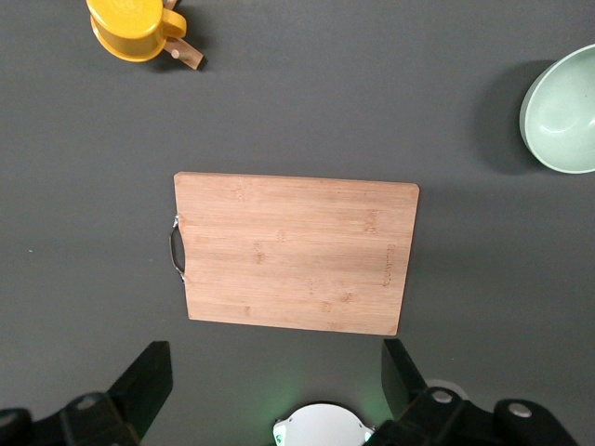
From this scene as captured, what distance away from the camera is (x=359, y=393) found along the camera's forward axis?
614 mm

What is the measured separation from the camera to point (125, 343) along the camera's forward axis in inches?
24.38

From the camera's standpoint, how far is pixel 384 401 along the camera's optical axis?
0.617 metres

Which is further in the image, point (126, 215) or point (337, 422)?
point (337, 422)

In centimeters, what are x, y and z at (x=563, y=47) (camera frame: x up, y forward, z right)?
(20.6, 41.1, 30.3)

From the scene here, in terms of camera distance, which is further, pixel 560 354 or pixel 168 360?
pixel 560 354

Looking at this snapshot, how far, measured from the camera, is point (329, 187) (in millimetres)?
481

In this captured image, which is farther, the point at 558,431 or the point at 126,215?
the point at 126,215

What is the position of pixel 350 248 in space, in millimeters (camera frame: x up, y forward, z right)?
(-30, 508, 70)

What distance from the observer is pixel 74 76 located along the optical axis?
0.468m

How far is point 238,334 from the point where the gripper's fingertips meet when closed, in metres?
0.452

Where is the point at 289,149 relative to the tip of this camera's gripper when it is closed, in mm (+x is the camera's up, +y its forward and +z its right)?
(166, 314, -4)

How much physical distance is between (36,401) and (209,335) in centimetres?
40.1

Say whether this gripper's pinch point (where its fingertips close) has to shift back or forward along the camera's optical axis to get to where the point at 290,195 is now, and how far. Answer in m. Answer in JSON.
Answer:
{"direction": "forward", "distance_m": 0.325}

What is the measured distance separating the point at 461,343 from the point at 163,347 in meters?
0.537

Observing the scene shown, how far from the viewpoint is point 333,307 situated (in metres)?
0.547

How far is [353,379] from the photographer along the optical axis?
0.605 metres

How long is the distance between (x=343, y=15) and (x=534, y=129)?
0.267 m

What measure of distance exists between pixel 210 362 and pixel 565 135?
0.618 meters

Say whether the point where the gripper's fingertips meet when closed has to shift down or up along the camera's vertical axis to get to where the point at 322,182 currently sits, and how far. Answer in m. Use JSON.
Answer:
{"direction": "up", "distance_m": 0.121}

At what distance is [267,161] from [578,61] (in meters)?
0.379

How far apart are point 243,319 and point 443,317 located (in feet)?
1.020

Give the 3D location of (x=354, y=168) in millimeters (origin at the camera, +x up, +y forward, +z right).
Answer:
(78, 480, 72)

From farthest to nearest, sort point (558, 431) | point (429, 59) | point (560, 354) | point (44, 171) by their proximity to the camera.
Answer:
1. point (560, 354)
2. point (44, 171)
3. point (429, 59)
4. point (558, 431)

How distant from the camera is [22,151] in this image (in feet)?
1.676

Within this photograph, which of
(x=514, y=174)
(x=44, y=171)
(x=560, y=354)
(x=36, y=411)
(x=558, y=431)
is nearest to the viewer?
(x=558, y=431)

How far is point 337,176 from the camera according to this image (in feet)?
1.591
